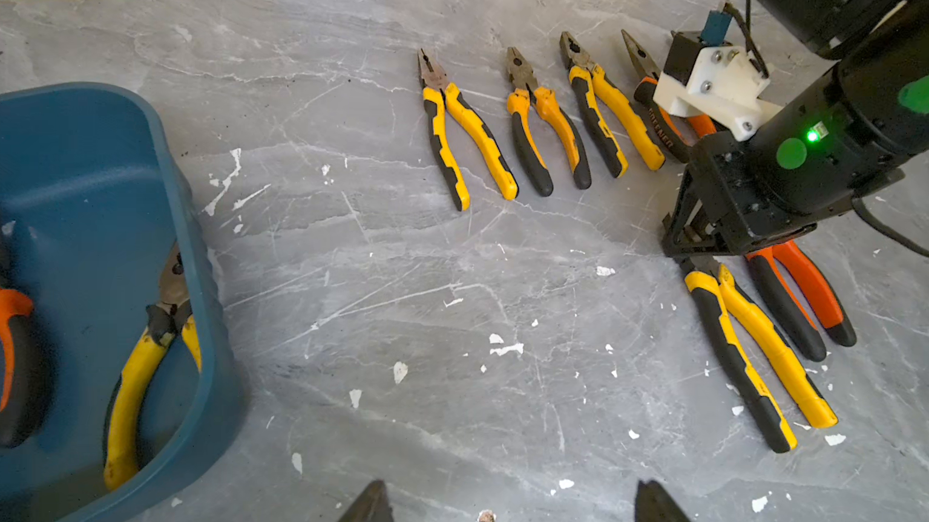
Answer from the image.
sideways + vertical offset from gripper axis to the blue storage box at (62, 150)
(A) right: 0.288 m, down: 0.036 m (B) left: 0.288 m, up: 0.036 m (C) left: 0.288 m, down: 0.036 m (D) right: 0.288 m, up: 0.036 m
B
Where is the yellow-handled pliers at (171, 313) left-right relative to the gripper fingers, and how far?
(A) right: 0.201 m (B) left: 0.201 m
B
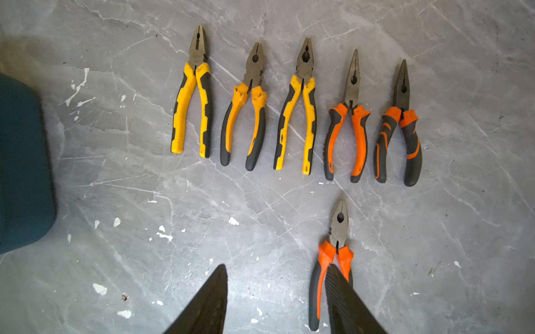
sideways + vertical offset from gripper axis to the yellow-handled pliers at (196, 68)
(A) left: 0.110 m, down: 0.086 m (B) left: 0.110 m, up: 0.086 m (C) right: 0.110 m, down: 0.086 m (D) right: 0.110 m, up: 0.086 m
B
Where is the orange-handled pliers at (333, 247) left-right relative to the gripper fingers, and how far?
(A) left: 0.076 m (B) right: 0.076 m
B
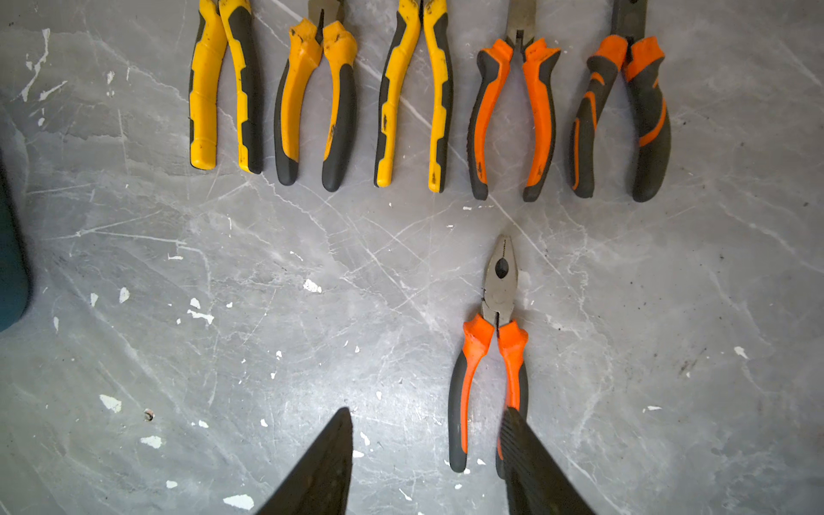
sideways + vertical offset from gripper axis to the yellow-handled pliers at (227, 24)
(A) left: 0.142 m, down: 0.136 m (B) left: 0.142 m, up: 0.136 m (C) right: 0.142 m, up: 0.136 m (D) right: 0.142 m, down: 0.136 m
B
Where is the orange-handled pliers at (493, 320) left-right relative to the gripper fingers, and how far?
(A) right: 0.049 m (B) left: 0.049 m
A
